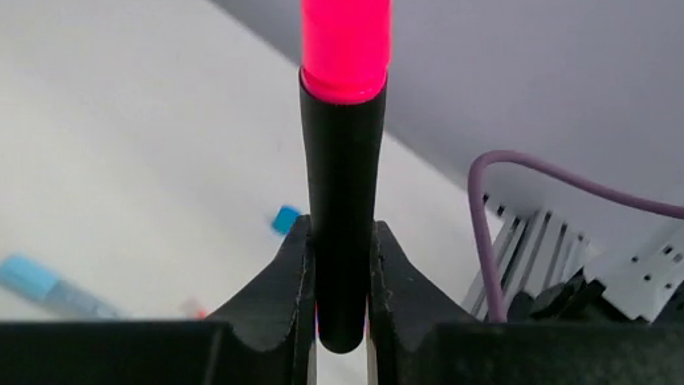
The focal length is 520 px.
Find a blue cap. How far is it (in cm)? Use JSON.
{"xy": [19, 272], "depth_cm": 39.9}
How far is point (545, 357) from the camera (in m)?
0.03
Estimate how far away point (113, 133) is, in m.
0.56
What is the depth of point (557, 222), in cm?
81.3
